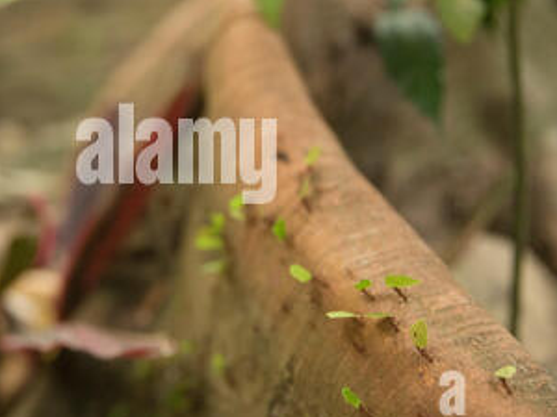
**Can you tell how far the red leaf located at x=90, y=341 is from the camera?**
99.9 centimeters.

**Which is closest to the camera between the point at x=418, y=260 and the point at x=372, y=67?**
The point at x=418, y=260.

**The point at x=277, y=215 — depth?**
89.7 centimeters.

**What's the camera's distance to the point at x=270, y=126?**
94.9 centimeters.

**What is the distance between the point at x=418, y=260 and the red leaf located at x=90, y=341, measured point to point?**
30.4 centimeters.

**Measure the straight-line distance from the point at x=277, y=215 to the point at x=270, y=126.**
8.5 centimeters.

